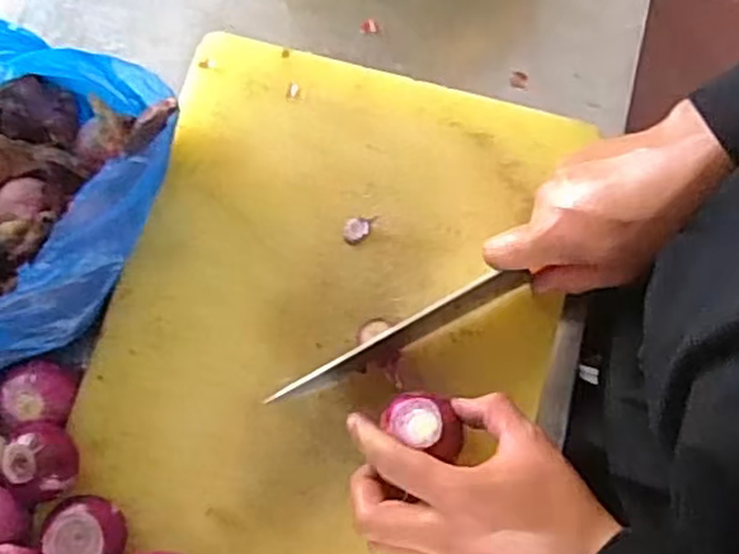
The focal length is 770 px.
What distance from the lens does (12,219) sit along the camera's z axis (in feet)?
1.714

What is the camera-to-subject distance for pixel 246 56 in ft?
1.854

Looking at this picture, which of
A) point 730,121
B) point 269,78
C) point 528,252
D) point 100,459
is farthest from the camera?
point 269,78

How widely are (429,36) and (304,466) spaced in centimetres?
33.3

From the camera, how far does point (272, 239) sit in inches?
21.31

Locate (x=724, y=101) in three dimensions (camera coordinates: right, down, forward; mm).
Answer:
(184, -91, 400)

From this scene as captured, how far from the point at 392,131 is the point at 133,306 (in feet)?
0.716

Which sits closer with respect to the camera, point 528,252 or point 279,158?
point 528,252

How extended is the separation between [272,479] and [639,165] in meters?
0.302

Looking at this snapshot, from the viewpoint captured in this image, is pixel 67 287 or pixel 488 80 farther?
pixel 488 80

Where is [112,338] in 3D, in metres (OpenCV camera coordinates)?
(-0.176, 0.043, 0.529)

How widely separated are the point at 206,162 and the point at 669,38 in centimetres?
111.8

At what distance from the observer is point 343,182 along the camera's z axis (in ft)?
1.791

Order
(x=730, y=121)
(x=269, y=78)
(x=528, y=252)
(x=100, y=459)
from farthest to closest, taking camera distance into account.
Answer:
(x=269, y=78), (x=100, y=459), (x=528, y=252), (x=730, y=121)

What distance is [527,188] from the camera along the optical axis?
53.4 centimetres

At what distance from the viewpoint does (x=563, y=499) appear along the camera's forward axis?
415 millimetres

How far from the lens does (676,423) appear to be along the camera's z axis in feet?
1.151

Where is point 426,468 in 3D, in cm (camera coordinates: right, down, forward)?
(3.2, 10.7, 42.4)

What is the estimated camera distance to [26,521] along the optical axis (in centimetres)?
48.4

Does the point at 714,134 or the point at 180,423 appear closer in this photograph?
the point at 714,134

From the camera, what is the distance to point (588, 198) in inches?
17.41

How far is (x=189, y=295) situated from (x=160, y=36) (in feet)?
0.695

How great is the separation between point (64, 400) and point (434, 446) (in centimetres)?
25.0
